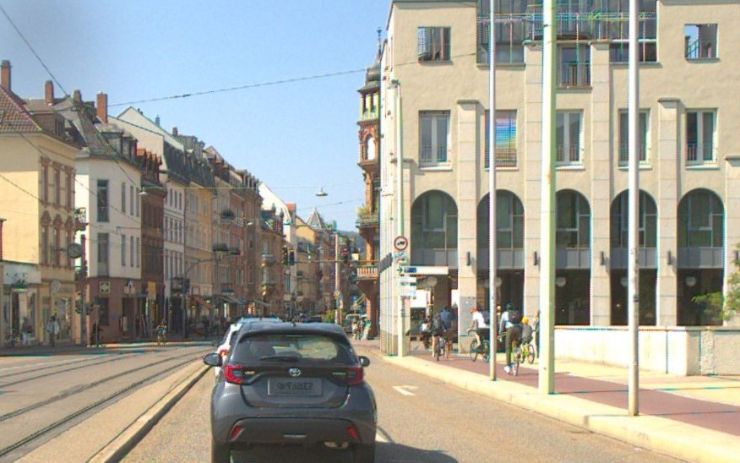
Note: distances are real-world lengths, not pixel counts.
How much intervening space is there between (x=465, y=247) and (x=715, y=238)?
1080 centimetres

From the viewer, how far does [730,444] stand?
15.5m

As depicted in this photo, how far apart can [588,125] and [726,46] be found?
665cm

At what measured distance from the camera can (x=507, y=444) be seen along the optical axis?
17.7m

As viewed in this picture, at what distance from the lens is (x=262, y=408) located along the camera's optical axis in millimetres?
13707

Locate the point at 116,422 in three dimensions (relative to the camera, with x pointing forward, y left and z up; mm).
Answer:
(19440, 3669, -2616)

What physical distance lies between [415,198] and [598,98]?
885 centimetres

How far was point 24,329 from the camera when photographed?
73254 mm

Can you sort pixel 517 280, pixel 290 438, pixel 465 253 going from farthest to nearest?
pixel 517 280 > pixel 465 253 > pixel 290 438

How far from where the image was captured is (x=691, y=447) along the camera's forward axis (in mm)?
15936

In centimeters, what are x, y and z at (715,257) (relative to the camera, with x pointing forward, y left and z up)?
(5989, -1486, -108)

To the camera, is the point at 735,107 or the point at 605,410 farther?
the point at 735,107

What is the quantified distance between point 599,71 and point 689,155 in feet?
18.3

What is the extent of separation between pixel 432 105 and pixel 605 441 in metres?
42.1

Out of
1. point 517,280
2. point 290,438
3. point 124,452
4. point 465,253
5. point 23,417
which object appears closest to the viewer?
point 290,438

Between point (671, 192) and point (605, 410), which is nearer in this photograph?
point (605, 410)

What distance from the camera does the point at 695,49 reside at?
221 ft

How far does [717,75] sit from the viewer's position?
197 feet

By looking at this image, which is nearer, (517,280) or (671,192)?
(671,192)

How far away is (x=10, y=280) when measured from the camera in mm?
74330

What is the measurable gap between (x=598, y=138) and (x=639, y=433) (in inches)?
1684

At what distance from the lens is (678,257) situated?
59894 mm

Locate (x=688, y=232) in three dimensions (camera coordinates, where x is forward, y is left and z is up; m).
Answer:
(60.00, -13.69, -0.11)
